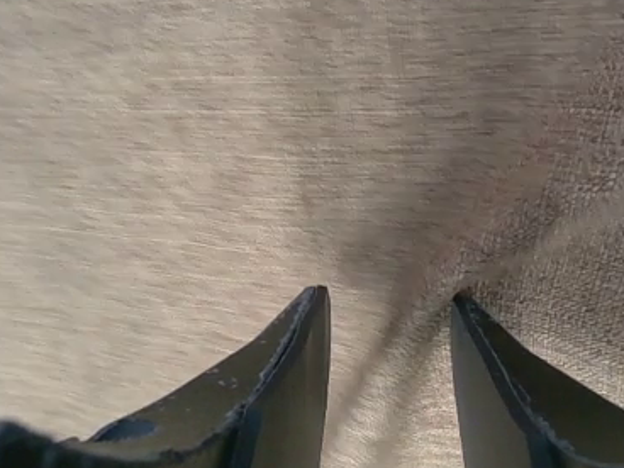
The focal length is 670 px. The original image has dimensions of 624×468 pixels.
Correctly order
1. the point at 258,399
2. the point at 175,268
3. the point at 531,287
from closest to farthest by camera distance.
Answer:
1. the point at 258,399
2. the point at 531,287
3. the point at 175,268

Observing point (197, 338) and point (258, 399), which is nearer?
point (258, 399)

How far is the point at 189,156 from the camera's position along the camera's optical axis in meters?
0.165

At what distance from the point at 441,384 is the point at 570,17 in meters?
0.092

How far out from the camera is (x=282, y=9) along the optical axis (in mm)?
136

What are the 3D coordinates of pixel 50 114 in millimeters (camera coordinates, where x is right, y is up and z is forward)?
(-66, 31, 177)

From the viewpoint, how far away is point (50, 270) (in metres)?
0.206

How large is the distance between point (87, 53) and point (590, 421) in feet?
0.453

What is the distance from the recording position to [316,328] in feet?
0.431

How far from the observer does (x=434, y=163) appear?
136 millimetres

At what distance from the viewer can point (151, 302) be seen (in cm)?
19.6

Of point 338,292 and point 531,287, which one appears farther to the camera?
point 338,292

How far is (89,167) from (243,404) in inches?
4.46

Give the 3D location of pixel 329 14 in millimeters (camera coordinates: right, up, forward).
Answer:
(4, 44, 132)

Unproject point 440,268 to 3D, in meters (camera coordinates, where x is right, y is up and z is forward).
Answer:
(0.029, -0.008, 0.147)

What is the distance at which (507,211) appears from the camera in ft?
0.438

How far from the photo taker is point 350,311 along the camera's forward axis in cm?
16.5

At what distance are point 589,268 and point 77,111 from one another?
128 mm

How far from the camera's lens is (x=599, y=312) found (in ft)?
0.446

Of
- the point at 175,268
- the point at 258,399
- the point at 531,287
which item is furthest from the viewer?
the point at 175,268

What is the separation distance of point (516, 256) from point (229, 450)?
3.40 inches

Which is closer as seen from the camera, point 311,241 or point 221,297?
point 311,241

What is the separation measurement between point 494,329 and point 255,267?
2.90 inches
